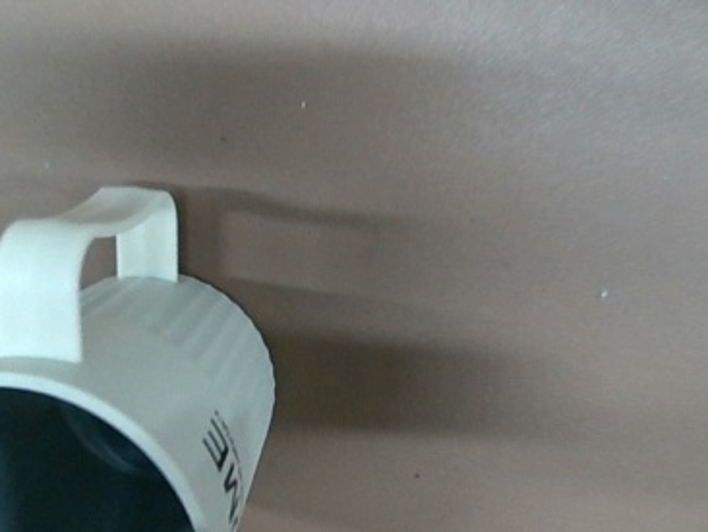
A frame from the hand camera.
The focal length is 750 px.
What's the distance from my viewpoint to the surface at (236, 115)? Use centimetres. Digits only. 22.6
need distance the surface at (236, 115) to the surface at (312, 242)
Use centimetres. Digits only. 4.5
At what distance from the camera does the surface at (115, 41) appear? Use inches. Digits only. 8.8
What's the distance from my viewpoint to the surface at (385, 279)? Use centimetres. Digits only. 23.6
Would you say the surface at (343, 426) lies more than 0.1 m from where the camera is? yes
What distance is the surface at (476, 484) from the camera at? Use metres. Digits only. 0.251
